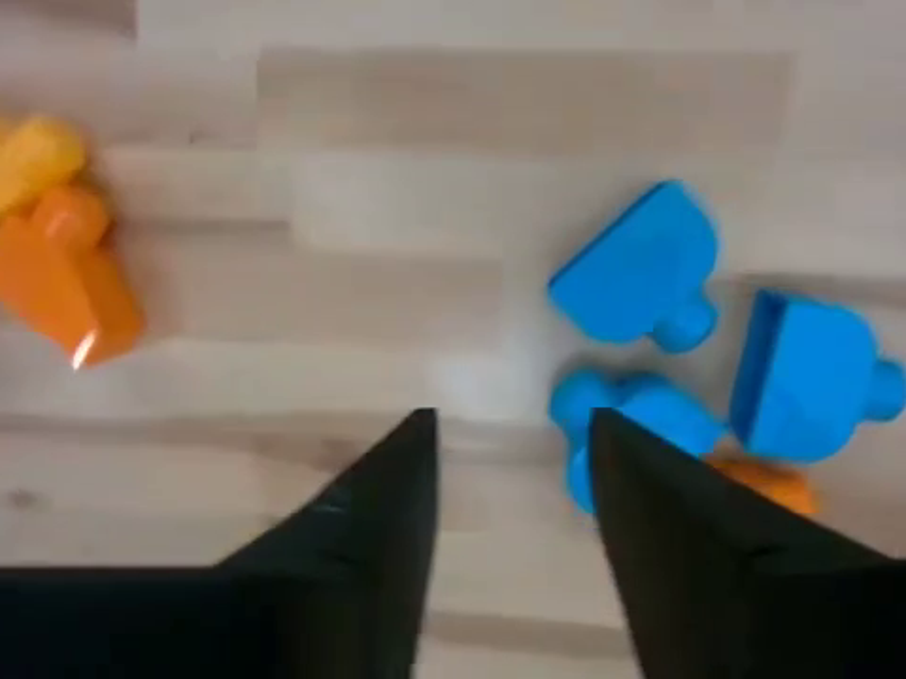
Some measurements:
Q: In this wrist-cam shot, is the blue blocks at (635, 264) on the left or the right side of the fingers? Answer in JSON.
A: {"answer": "right"}
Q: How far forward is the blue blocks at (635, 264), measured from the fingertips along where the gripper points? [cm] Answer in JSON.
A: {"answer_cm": 13.4}
